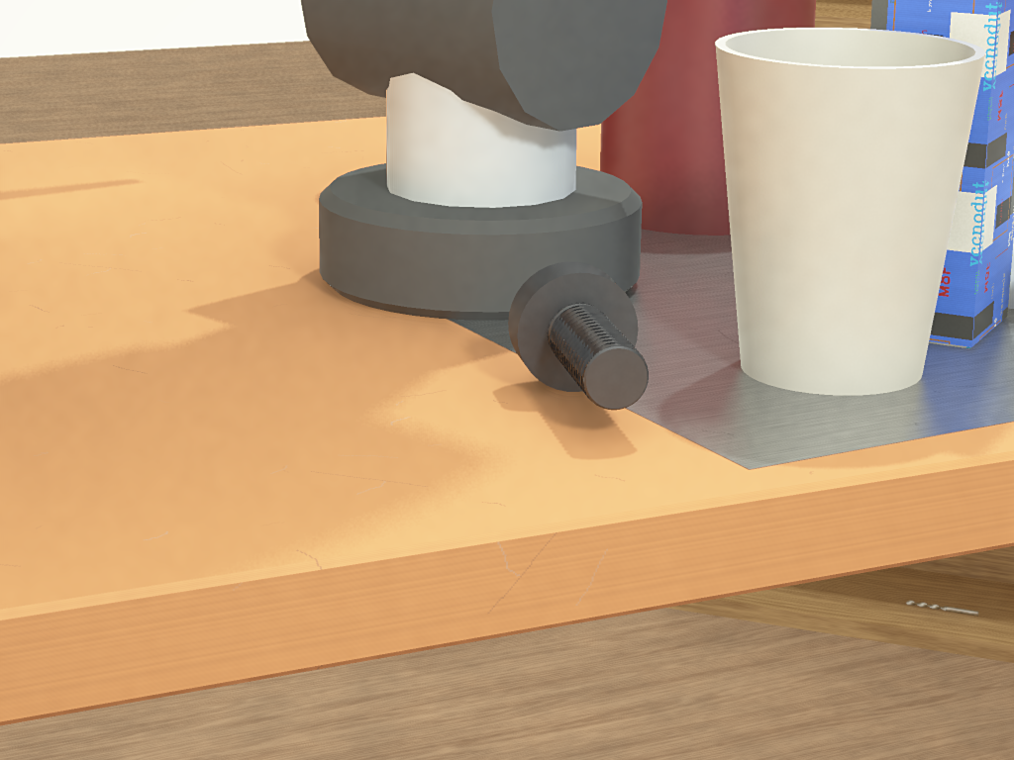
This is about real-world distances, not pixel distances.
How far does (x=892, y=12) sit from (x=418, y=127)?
0.549 ft

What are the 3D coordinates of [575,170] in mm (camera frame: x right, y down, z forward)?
(25, -75, 835)

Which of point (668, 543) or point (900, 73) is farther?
point (900, 73)

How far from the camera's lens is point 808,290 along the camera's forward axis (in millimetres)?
709

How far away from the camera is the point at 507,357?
2.479 ft

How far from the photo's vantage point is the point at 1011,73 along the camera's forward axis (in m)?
0.767

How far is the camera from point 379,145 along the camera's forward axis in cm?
109.2

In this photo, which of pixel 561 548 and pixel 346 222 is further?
pixel 346 222

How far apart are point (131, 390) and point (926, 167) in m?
0.251

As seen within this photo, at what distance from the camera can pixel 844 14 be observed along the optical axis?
6.549 ft

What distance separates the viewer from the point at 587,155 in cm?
107.7

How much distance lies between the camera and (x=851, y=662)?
207.3cm

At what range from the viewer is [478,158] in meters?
0.803

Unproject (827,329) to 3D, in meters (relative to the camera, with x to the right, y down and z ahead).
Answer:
(0.098, -0.016, 0.712)

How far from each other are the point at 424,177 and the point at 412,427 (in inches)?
5.99

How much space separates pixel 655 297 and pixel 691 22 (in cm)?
13.1

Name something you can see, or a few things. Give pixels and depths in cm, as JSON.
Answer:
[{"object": "bolt", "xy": [579, 334], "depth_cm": 68.6}]

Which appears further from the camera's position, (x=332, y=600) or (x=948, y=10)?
(x=948, y=10)
